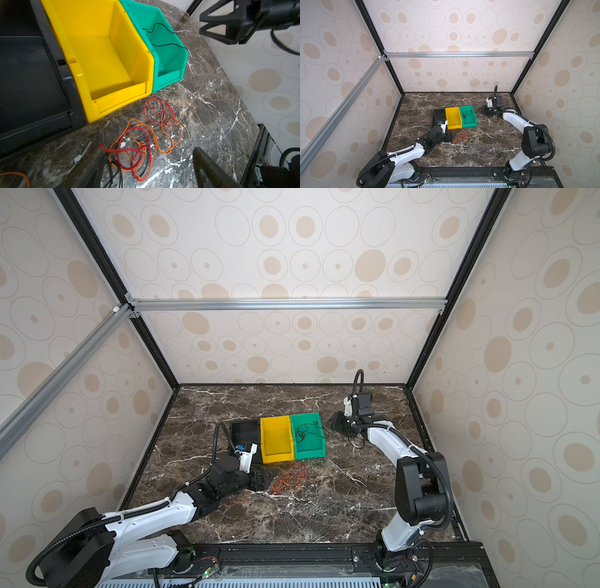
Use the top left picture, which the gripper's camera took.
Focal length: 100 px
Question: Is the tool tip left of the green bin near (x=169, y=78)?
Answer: yep

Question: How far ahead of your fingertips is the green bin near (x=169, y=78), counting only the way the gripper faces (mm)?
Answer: 171

